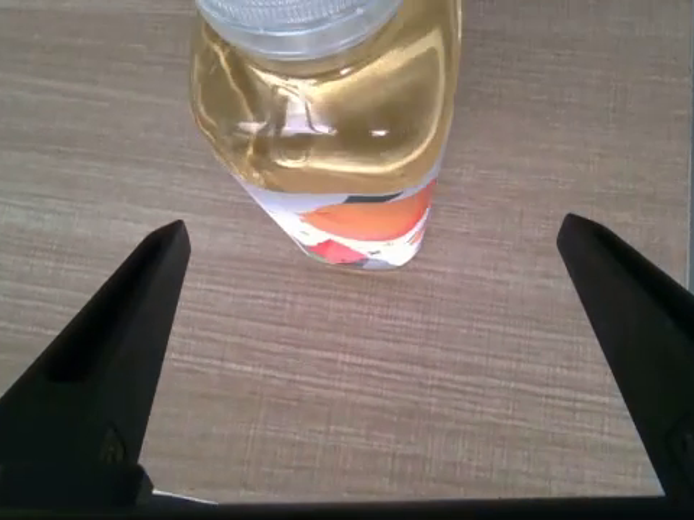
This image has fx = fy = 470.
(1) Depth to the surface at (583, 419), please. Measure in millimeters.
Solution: 209 millimeters
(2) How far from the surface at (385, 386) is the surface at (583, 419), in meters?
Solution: 0.087 meters
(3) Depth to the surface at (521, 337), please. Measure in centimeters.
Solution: 21.6 centimeters
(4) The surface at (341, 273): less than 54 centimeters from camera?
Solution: Yes
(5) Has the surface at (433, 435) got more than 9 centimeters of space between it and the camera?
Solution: Yes
